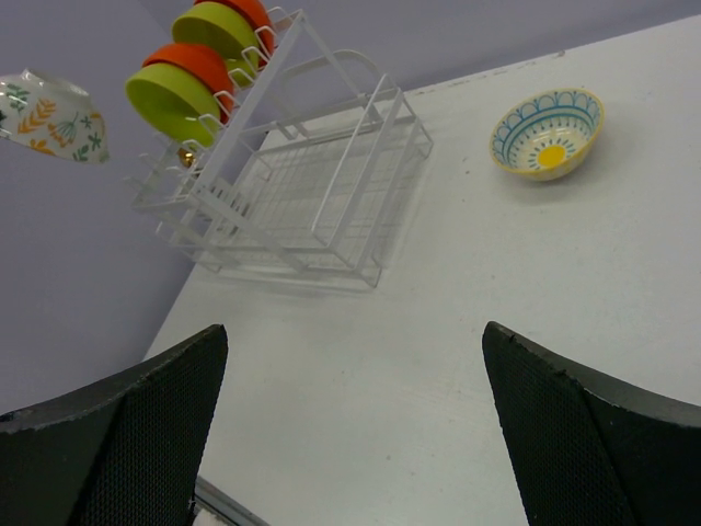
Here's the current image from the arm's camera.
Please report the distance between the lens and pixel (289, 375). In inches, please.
23 in from the camera.
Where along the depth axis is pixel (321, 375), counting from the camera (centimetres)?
It's roughly 54 cm from the lens.
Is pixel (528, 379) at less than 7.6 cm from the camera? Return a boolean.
false
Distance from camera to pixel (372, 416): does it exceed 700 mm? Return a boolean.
false
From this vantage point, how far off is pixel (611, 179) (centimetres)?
About 46 cm from the camera.
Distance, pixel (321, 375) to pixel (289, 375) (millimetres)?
Close to 55 mm.
